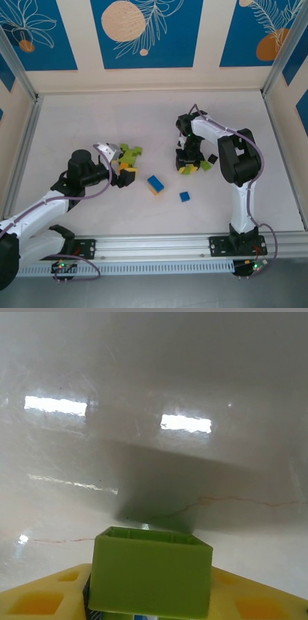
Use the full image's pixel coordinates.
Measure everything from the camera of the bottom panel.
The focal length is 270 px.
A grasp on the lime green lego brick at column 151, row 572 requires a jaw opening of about 32 mm.
